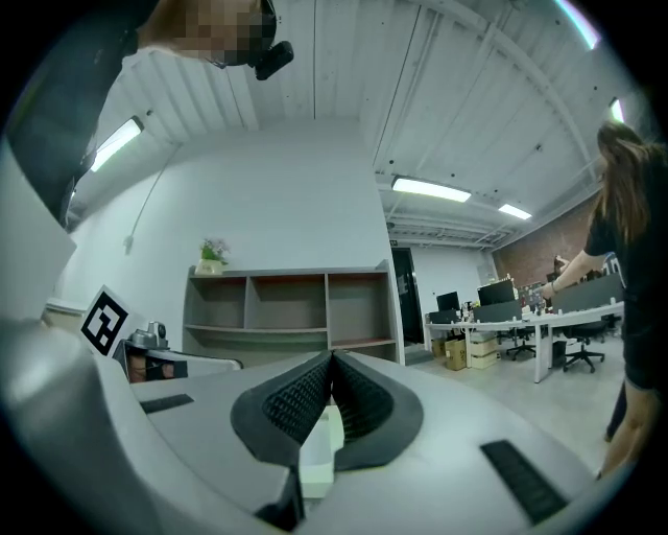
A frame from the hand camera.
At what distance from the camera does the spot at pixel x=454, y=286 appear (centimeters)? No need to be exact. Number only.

337

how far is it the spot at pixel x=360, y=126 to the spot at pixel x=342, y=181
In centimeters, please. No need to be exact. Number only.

102

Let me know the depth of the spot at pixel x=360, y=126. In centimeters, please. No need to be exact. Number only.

129

